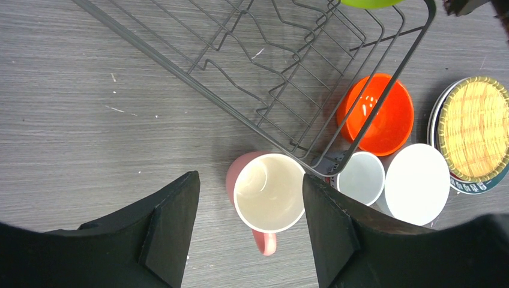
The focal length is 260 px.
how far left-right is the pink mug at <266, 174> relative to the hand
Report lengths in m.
0.020 to the right

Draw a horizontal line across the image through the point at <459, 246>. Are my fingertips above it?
yes

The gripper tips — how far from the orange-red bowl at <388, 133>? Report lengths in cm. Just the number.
30.4

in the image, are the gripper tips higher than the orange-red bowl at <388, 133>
no

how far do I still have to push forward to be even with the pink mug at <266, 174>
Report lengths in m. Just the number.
0.119

